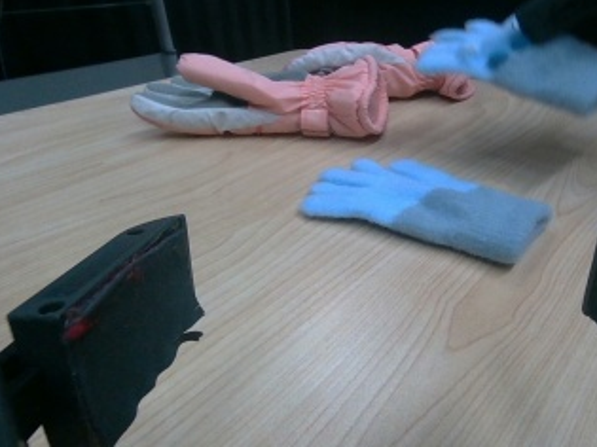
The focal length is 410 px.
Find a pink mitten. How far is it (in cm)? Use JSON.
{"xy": [328, 55], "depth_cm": 38.6}
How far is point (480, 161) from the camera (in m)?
0.304
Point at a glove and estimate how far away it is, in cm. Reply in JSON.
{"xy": [461, 214], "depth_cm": 21.6}
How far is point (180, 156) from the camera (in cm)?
31.5
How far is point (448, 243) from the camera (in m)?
0.212
